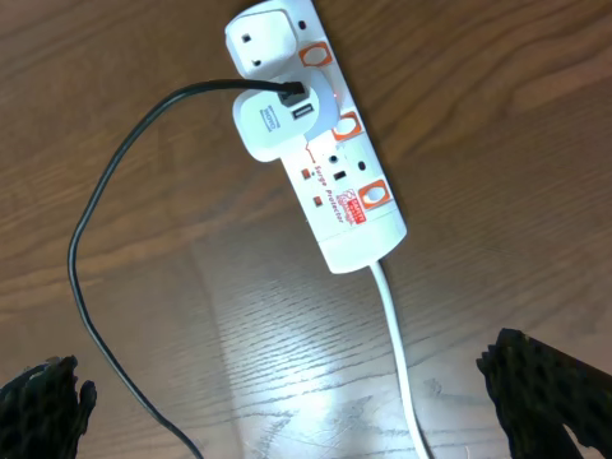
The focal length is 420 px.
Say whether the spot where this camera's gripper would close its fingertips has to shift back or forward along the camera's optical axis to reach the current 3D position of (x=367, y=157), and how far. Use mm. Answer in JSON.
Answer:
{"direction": "forward", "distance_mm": 218}

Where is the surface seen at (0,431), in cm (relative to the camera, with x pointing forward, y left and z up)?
(6.6, 5.2, -3.5)

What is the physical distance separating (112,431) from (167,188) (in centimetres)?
25.4

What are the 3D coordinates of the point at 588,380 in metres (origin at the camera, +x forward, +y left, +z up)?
(0.075, -0.048, -0.026)

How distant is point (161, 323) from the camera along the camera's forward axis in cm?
37.0

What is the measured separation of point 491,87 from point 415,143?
67 mm

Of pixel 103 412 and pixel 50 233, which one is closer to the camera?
pixel 50 233

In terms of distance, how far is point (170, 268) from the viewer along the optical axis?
0.360 m

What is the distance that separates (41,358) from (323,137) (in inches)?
13.71

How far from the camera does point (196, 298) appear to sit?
363 mm

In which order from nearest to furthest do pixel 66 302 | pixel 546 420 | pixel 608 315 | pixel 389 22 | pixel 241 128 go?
pixel 546 420 → pixel 241 128 → pixel 389 22 → pixel 608 315 → pixel 66 302

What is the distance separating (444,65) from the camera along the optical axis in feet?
1.049

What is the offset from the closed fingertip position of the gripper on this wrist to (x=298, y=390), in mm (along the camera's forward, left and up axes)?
(277, -2, -110)

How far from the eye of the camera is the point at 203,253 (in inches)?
13.99

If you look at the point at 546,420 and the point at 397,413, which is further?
the point at 397,413

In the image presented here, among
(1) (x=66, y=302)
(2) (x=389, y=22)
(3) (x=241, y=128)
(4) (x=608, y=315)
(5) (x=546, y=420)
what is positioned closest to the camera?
(5) (x=546, y=420)

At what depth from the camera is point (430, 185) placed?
1.098ft

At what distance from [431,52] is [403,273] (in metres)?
0.172

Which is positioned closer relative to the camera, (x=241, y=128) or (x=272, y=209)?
(x=241, y=128)

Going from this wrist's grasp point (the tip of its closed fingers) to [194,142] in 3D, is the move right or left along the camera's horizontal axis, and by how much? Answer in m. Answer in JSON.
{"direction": "left", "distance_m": 0.084}

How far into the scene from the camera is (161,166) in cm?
34.4

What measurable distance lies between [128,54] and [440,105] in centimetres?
25.5

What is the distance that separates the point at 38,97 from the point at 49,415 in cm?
35.4

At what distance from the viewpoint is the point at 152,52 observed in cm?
32.9

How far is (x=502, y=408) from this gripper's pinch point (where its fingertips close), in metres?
0.052

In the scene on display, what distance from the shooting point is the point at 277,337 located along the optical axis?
36.4 centimetres

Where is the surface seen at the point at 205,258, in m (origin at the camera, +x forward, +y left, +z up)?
(0.356, 0.088, -0.025)
